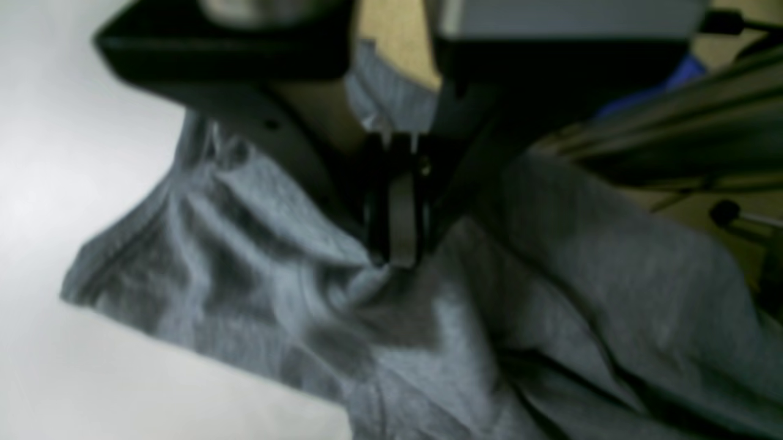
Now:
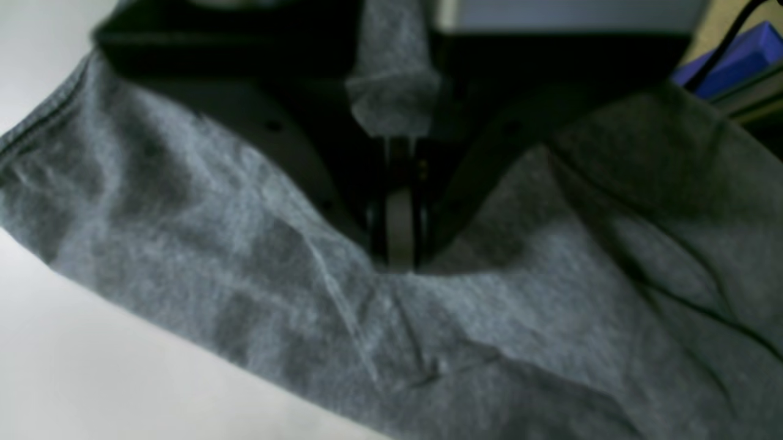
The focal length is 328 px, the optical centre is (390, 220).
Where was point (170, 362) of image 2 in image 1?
[198, 368]
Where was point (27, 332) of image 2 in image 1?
[72, 355]
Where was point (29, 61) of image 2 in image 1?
[42, 130]
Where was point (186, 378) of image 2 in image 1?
[211, 379]
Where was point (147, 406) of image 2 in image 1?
[182, 401]
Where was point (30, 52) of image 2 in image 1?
[42, 122]
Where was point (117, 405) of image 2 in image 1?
[157, 403]
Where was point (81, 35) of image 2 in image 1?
[91, 109]
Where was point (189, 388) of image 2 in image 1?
[214, 386]
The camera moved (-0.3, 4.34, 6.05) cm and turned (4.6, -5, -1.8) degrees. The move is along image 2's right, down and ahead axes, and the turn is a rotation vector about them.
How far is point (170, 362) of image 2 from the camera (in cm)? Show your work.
In image 1: (198, 368)
Lens distortion: small
Corrected for the turn = (198, 368) rotated by (-4.6, 5, 1.8) degrees = (223, 387)
Disparity in x = 223 - 170 = 53 px
Pixels from centre = 223 - 390 = -167 px
Depth = (focal length * move right - pixels from centre * move ahead) / disparity = (328 * (-0.3) - (-167) * 6.05) / 53 = (-98.4 - (-1010.35)) / 53 = 911.95 / 53 = 17.2 cm
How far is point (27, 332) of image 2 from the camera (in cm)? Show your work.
In image 1: (72, 355)
Lens distortion: too large to triangulate
Depth ~ 17.2 cm
